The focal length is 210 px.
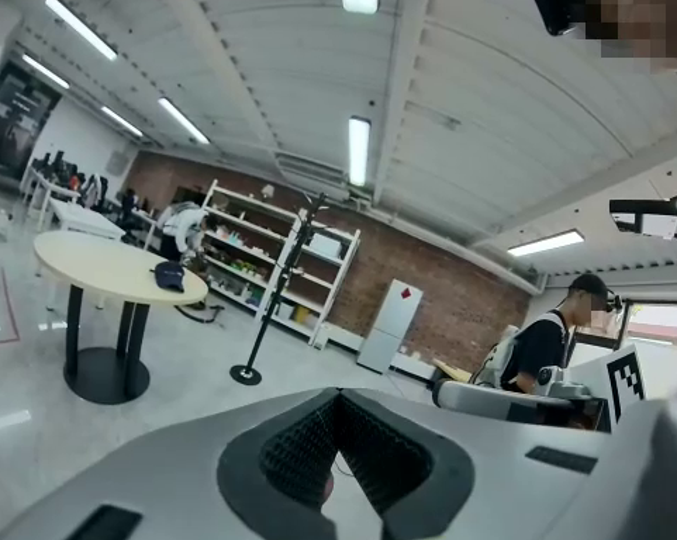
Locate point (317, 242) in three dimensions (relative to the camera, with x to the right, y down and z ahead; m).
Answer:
(-0.340, -0.448, 3.439)

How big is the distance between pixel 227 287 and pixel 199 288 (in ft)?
9.386

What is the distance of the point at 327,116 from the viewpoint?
2.310m

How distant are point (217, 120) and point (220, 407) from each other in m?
4.317

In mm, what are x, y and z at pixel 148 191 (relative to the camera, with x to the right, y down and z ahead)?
(-5147, -2224, 4555)

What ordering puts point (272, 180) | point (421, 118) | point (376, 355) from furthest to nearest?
point (272, 180) → point (376, 355) → point (421, 118)

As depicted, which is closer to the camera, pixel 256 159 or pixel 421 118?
pixel 421 118

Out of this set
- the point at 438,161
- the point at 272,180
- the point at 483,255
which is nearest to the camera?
the point at 438,161

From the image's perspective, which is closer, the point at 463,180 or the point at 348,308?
the point at 463,180

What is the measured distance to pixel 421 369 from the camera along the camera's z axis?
3.623 metres

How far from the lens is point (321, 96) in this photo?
2011 mm

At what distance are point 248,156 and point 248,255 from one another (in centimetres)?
230.3

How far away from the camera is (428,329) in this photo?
3.732 meters

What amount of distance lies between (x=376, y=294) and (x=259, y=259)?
2.340m

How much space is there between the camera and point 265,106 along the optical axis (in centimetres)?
245.6

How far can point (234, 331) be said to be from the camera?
250.3 centimetres

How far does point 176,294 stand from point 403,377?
12.016 ft

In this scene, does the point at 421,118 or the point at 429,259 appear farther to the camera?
the point at 429,259

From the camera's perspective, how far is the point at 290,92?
207.3cm

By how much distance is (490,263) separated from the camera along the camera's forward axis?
11.055ft

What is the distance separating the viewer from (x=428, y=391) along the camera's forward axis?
10.369ft

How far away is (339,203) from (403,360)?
320.7 cm

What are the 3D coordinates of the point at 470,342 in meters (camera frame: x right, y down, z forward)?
(2.590, 1.385, 3.634)
